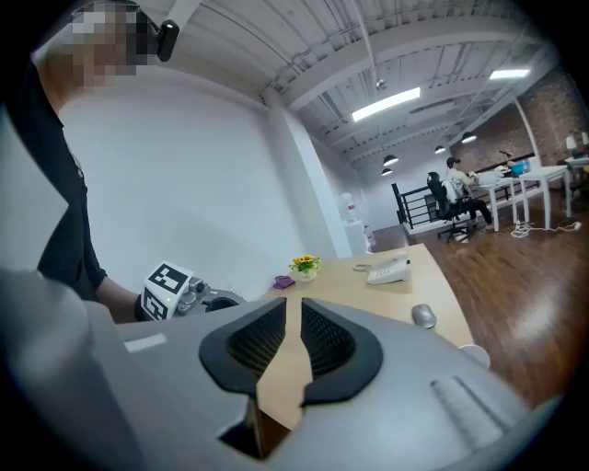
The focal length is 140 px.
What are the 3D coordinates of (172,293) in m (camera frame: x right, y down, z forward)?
(-0.174, 0.088, 0.150)

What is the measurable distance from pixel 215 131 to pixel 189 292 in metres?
1.221

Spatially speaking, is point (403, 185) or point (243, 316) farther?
point (403, 185)

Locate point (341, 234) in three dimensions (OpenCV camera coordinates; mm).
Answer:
(570, 28, 1653)

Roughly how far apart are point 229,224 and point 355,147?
4803 mm

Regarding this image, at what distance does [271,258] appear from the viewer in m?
1.059

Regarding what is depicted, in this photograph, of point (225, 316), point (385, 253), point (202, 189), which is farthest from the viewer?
point (385, 253)

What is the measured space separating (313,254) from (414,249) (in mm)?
978

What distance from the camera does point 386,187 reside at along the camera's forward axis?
174.96 inches

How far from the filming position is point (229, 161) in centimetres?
93.9

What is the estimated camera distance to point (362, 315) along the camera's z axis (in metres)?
0.072

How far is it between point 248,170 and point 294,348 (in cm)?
120.2

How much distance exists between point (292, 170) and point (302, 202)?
0.372m

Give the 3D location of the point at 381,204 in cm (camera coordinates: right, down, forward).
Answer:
(317.4, -100.1, 461.2)

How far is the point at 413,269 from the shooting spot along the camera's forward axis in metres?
0.540

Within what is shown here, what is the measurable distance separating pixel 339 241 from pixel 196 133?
5.405ft

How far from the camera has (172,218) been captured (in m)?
0.575

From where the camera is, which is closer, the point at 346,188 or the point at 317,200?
the point at 317,200

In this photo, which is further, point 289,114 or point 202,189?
point 289,114

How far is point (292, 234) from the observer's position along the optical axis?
1329mm

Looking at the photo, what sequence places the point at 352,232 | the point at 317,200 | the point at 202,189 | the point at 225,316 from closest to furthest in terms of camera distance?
the point at 225,316 → the point at 202,189 → the point at 317,200 → the point at 352,232

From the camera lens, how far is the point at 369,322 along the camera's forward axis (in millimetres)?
64

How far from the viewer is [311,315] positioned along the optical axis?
3.47 inches
